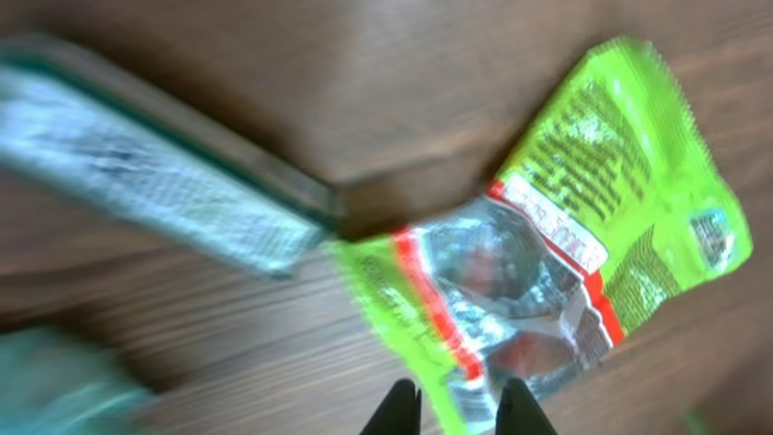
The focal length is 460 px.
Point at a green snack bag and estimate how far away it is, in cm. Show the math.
Location: (511, 285)
Opposite edges: (390, 346), (699, 135)
Span in pixels = √((699 - 390)² + (346 - 135)²) = 374 px
True span ≈ 16.3 cm
Distance from the camera = focal length · true span / span in pixels = 460 · 16.3 / 374 = 20.0 cm
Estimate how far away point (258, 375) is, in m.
0.21
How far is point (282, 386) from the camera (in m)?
0.22
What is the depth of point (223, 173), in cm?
13.7
